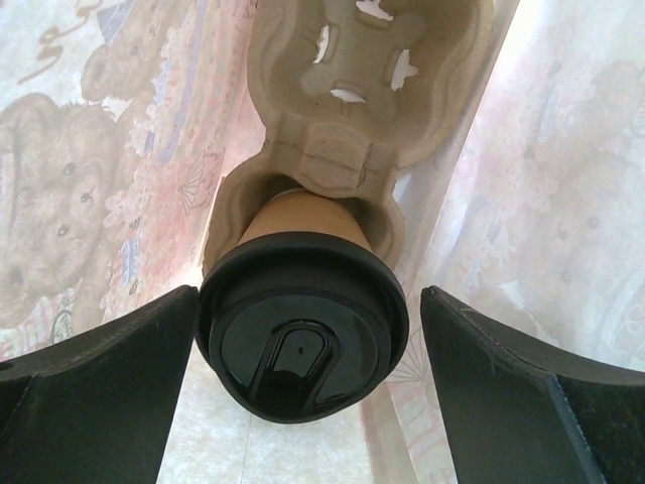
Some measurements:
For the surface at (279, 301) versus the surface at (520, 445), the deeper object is the surface at (279, 301).
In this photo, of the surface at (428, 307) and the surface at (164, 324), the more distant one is the surface at (428, 307).
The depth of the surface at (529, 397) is 7.2 cm.
